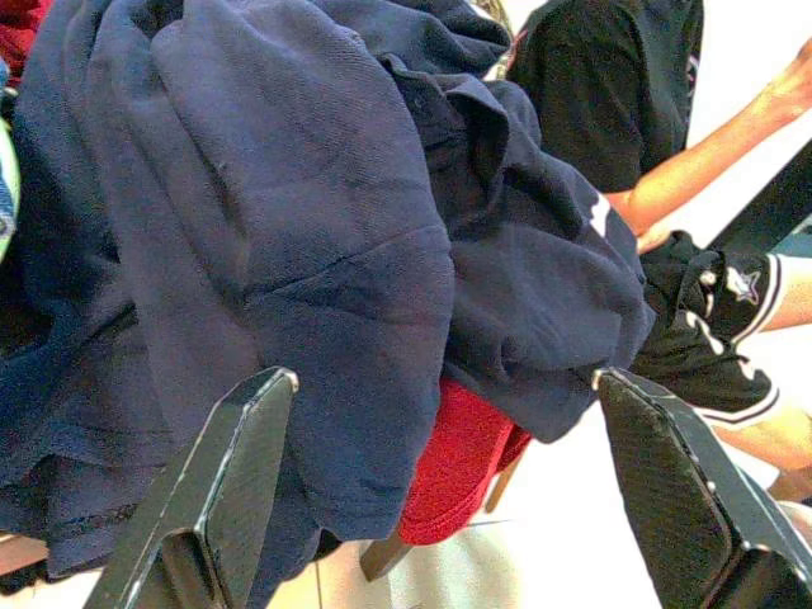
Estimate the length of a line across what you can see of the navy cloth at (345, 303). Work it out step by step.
Real size ≈ 33.3 cm
Opposite edges: (32, 303), (643, 303)
Apparent size = 643 - 32 = 611 px
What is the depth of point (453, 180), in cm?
27.3
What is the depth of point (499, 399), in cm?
27.7
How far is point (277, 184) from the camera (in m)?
0.205
